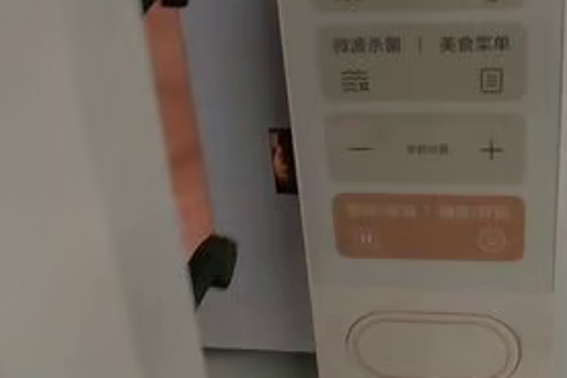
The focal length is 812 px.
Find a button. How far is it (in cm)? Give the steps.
Position in the image: (432, 346)
Edge pixels: (346, 344), (520, 350)
Size in the image = sqrt((520 - 346)^2 + (350 - 344)^2) = 174 px
Physical size ≈ 5.8 cm
Depth = focal length * physical size / size in the image = 812 * 5.8 / 174 = 27.1 cm
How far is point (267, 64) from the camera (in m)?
0.25
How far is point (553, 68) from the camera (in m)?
0.22
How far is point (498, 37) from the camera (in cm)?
21.9
